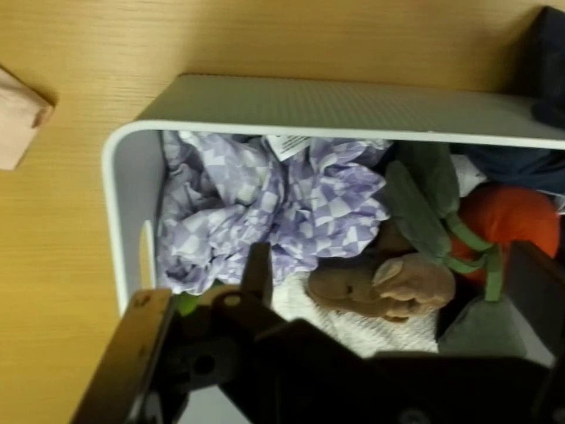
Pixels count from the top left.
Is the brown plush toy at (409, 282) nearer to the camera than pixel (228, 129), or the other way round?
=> Pixel (228, 129).
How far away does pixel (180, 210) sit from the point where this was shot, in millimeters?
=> 354 mm.
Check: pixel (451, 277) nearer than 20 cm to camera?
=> No.
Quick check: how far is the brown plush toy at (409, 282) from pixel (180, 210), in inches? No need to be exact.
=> 8 in.
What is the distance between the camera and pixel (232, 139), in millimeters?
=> 340 mm.
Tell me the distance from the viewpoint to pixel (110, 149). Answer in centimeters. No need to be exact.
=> 25 cm.
